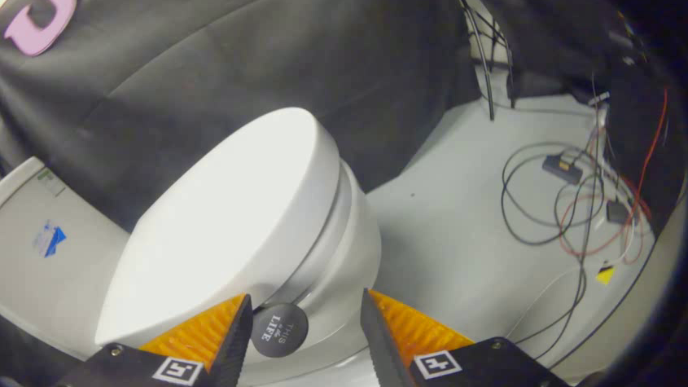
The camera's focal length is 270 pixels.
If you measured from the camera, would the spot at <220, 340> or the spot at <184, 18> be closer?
The spot at <220, 340> is closer.
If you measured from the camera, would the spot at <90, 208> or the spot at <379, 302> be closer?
The spot at <379, 302> is closer.
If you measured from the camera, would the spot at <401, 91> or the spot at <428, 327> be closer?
The spot at <428, 327> is closer.
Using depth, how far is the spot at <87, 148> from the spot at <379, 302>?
They're about 87.6 centimeters apart.
